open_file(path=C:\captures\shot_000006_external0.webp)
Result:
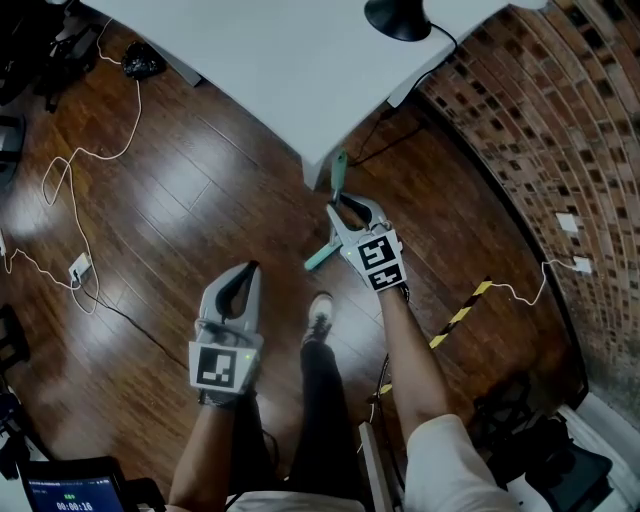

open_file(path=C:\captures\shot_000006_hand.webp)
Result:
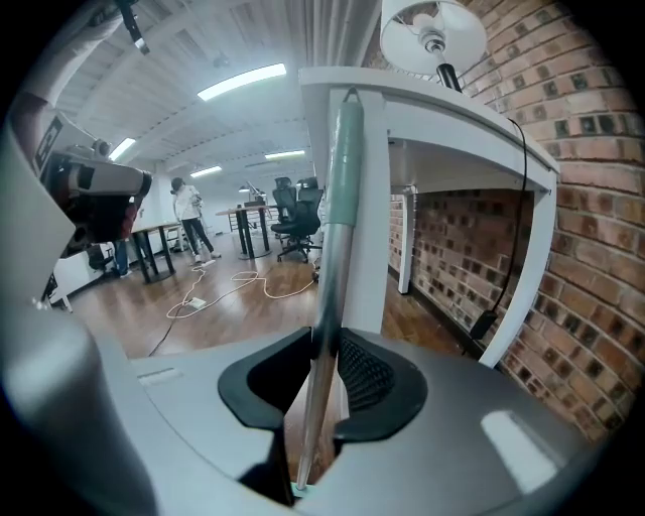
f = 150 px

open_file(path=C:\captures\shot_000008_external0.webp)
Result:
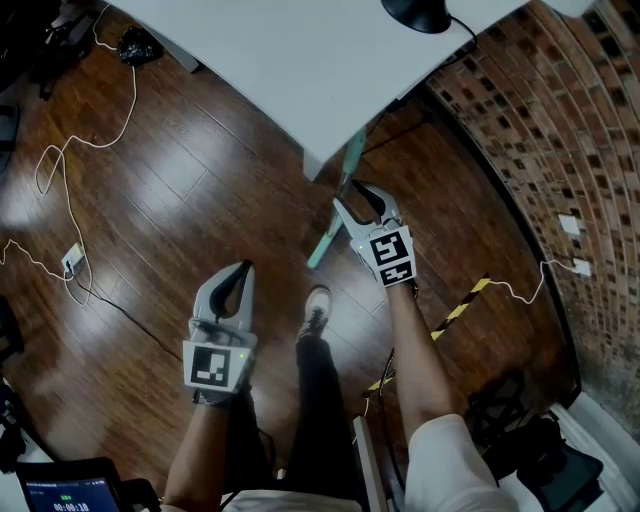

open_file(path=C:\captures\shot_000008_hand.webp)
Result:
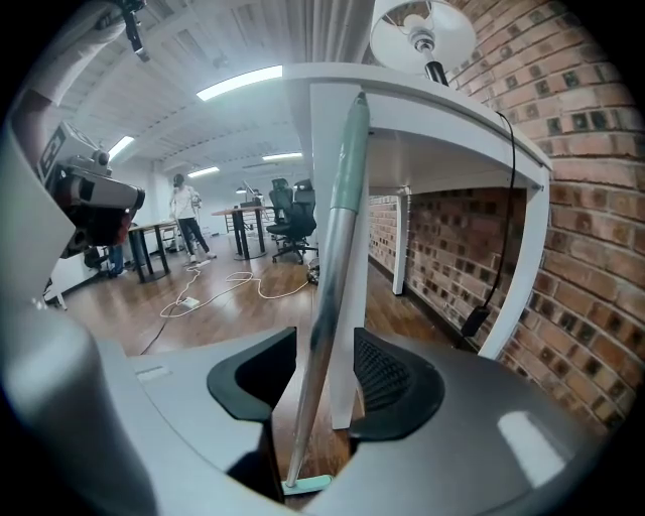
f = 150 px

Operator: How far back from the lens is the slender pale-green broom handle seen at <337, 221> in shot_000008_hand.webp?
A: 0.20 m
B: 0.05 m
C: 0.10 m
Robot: C
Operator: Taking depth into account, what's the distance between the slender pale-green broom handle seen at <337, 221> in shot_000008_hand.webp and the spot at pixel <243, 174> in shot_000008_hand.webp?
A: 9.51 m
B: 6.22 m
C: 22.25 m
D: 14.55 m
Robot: B
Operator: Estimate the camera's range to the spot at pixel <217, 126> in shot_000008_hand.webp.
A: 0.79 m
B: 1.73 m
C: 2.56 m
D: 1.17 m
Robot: C
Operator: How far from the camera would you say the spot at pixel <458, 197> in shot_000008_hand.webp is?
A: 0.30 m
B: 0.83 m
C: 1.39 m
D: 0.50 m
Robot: D
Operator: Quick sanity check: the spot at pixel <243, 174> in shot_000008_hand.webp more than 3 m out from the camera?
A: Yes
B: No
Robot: A
